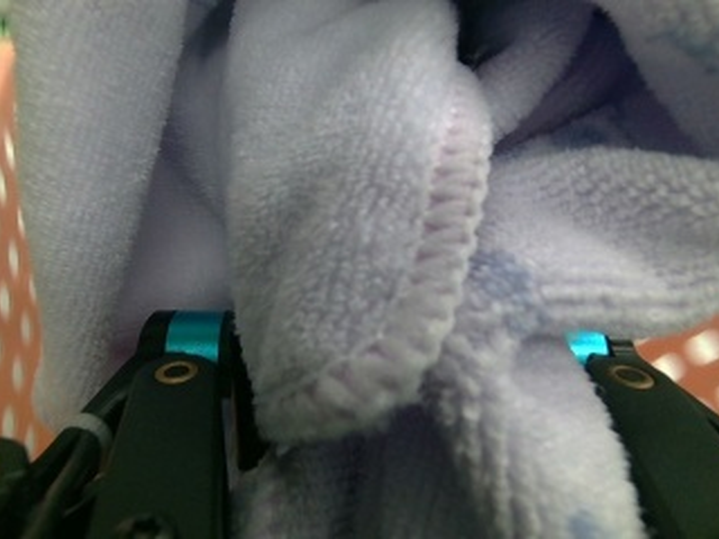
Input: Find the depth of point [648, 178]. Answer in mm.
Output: About 67 millimeters.
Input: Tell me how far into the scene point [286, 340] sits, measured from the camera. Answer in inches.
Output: About 2.4 inches.
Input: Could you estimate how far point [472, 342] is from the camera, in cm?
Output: About 5.9 centimeters.
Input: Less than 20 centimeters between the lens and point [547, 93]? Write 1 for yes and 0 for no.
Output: 1
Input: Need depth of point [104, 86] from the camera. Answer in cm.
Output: About 7.0 centimeters.
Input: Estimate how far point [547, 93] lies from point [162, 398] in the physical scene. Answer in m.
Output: About 0.074 meters.
